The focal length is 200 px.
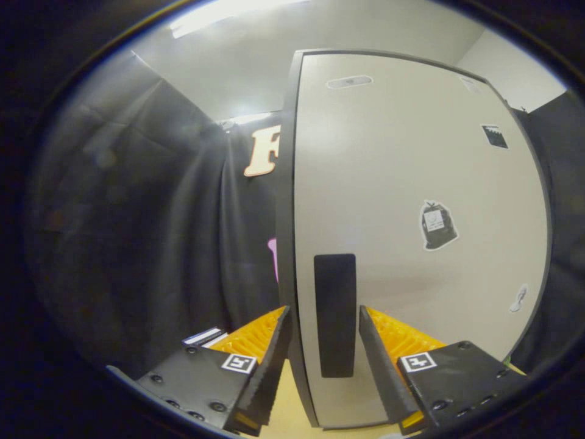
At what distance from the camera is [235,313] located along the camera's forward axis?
70.9 centimetres

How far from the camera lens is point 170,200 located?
64.2 centimetres

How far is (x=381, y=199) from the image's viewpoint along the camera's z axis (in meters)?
0.160

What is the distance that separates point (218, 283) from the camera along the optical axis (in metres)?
0.745

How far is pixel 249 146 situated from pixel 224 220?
39.8 centimetres

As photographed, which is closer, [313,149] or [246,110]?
[313,149]

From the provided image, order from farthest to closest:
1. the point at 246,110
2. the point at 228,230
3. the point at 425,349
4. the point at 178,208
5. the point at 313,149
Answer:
the point at 246,110
the point at 228,230
the point at 178,208
the point at 313,149
the point at 425,349

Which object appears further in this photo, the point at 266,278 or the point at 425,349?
the point at 266,278

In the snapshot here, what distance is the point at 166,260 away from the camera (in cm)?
59.4

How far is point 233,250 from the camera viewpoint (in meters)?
0.761

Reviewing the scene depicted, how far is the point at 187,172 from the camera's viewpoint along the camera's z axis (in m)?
0.720

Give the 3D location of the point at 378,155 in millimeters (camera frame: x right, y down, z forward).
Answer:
(78, -71, 168)

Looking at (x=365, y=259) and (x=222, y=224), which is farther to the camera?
(x=222, y=224)

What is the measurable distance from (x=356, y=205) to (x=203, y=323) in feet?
2.595

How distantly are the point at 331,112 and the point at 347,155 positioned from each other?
6.9 centimetres

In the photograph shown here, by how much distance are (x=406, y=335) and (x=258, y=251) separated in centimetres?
67.0

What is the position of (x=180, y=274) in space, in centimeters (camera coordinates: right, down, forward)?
(-42.8, 22.1, 63.1)

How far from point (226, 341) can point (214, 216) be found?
779mm

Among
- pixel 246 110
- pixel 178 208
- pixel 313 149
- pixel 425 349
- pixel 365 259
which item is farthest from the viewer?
pixel 246 110

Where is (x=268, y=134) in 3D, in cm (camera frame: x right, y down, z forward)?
(-12.3, -43.0, 81.4)

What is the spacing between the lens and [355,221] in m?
0.164

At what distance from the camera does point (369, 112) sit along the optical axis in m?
0.178

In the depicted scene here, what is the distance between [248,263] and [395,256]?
64.7cm
